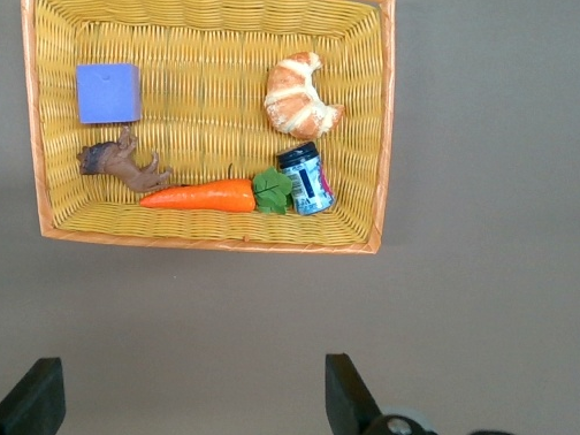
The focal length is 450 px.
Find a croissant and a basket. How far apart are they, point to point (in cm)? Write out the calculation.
Croissant: pixel (298, 114), depth ≈ 50.3 cm
Basket: pixel (204, 42), depth ≈ 52.8 cm
Gap across the image ≈ 14.1 cm
Depth gap = 52.8 - 50.3 = 2.5 cm
Distance = √(gap across the image² + depth gap²) = √(14.1² + 2.5²) = 14.3 cm
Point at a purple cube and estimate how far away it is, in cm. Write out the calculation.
Pixel: (109, 89)
Edge pixels: (78, 94), (140, 92)
Size in pixels = √((140 - 78)² + (94 - 92)²) = 62 px
Real size ≈ 6.7 cm
Depth = focal length × real size / size in pixels = 450 × 6.7 / 62 = 48.6 cm
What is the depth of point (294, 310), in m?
0.580
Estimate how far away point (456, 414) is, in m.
0.602
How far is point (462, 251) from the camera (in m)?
0.565
